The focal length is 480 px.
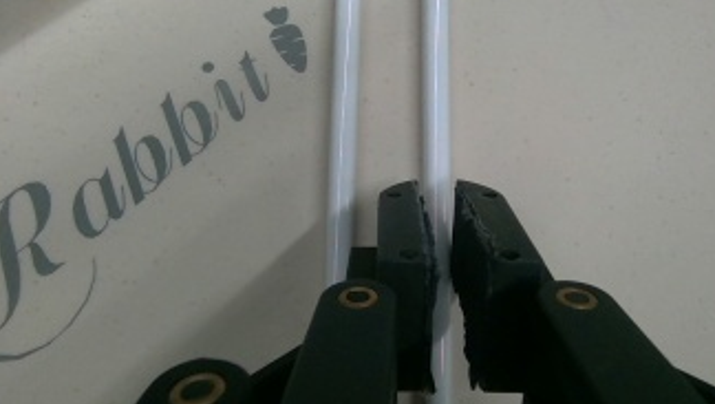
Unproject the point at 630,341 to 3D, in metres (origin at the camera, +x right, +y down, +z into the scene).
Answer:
(0.034, 0.018, 0.058)

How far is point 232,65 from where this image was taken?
12.9cm

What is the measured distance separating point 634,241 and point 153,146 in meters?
0.125

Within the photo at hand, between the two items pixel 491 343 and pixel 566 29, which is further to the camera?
pixel 566 29

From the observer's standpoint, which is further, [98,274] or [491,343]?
[98,274]

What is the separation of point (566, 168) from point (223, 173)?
0.293 ft

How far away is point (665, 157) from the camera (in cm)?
12.8

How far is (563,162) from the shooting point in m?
0.126

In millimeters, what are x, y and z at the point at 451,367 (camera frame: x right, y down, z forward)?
(18, 32, 93)

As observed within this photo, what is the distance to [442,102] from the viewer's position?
5.05 inches

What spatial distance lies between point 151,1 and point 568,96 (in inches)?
4.64

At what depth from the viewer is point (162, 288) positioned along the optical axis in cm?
11.3

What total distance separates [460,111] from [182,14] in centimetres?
7.9

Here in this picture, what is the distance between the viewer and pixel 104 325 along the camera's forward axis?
11.0cm

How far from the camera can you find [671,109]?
0.132 metres

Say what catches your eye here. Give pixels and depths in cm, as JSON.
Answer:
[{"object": "loose chopstick", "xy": [343, 93], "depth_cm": 12.8}, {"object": "pinched chopstick", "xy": [435, 60], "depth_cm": 13.2}]

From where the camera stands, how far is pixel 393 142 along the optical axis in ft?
0.410

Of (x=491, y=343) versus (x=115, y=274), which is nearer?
(x=491, y=343)
